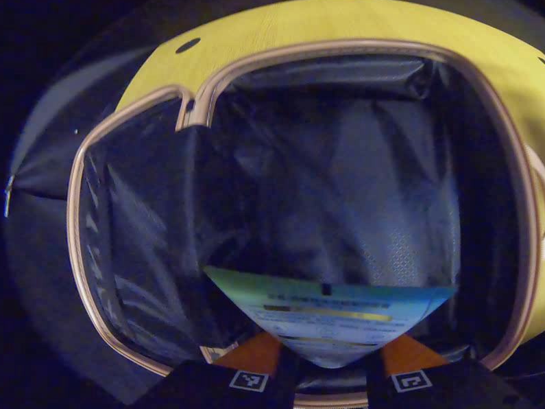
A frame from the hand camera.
From where this photo was taken, how far away is pixel (168, 217)? -> 143 millimetres
From where this photo was taken, how far away is pixel (403, 353)? -> 68 millimetres
From where this photo was taken, how far away is pixel (291, 355)? -> 87 millimetres
From where this photo was taken, how far away is pixel (221, 175)? -> 176 millimetres
From where this photo was taken, how far away is pixel (349, 55)? -> 139 millimetres
From where this photo was taken, how far away is pixel (324, 72)? -> 161 millimetres
